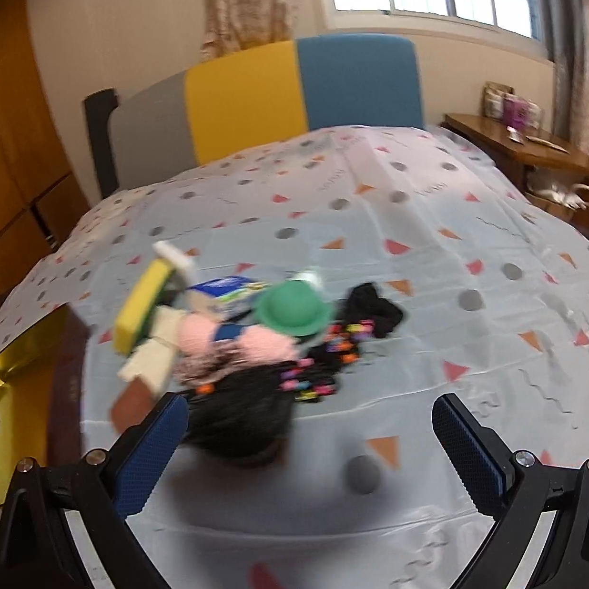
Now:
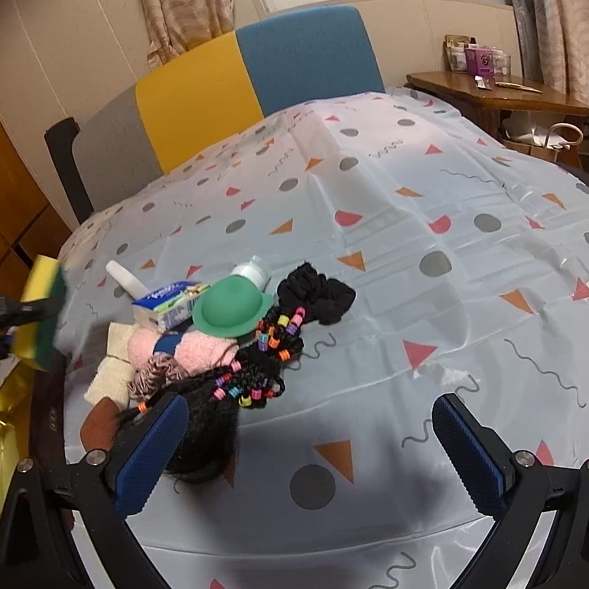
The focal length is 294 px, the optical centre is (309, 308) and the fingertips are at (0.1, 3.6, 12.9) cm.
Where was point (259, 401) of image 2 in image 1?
[319, 396]
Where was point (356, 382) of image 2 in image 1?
[403, 389]
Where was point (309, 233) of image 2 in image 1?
[359, 254]
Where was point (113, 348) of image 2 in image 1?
[157, 328]
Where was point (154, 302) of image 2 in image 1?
[216, 291]
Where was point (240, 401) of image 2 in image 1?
[298, 396]
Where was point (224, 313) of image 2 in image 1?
[290, 313]
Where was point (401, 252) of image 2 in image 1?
[442, 285]
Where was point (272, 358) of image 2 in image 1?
[339, 359]
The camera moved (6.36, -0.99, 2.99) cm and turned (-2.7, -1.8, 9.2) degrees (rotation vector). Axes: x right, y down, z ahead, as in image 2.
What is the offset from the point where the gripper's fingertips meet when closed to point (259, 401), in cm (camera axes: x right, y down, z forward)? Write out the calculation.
Match in image 1: (319, 396)
Lens distortion: small
Corrected for the turn = (319, 396) rotated by (2.7, 1.8, -9.2) degrees = (341, 378)
Disparity in x = 341 - 259 = 82 px
Pixels from centre = 341 - 309 = 32 px
Depth = (focal length * move right - pixels from centre * move ahead) / disparity = (294 * 6.36 - 32 * 2.99) / 82 = (1869.84 - 95.68) / 82 = 1774.16 / 82 = 21.6 cm
Right of the camera ≈ -3.8 cm
Down from the camera ≈ 7.1 cm
Offset = (right, down, depth) - fingertips = (-3.8, 7.1, 21.6) - (0.1, 3.6, 12.9) = (-3.9, 3.5, 8.7) cm
Between the fingers? no
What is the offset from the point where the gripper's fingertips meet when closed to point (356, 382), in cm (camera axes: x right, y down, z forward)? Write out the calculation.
Match in image 1: (403, 389)
Lens distortion: too large to triangulate
Depth by eye ≈ 20.8 cm
Right of the camera ≈ 3.4 cm
Down from the camera ≈ 5.4 cm
Offset = (right, down, depth) - fingertips = (3.4, 5.4, 20.8) - (0.1, 3.6, 12.9) = (3.3, 1.8, 7.9) cm
Between the fingers? no
